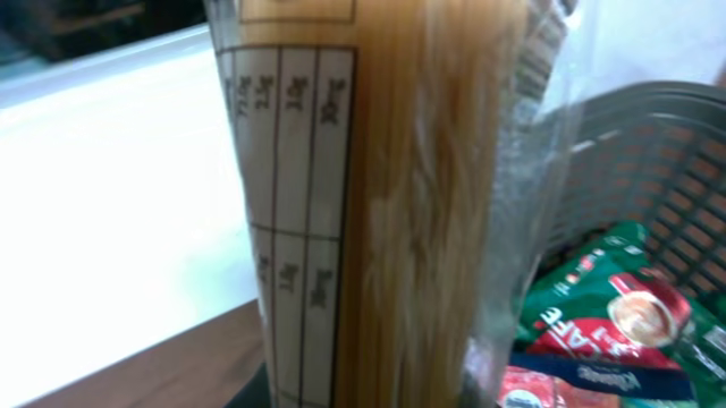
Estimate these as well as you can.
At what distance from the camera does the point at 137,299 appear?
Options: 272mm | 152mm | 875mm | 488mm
488mm
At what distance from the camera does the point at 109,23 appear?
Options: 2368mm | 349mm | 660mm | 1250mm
349mm
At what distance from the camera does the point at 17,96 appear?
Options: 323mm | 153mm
323mm
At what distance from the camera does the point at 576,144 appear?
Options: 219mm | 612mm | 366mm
366mm
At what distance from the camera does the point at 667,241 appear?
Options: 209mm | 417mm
417mm
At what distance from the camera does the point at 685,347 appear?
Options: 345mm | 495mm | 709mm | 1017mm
345mm
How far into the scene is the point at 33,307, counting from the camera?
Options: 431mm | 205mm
431mm
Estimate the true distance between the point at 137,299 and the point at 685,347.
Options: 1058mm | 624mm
624mm
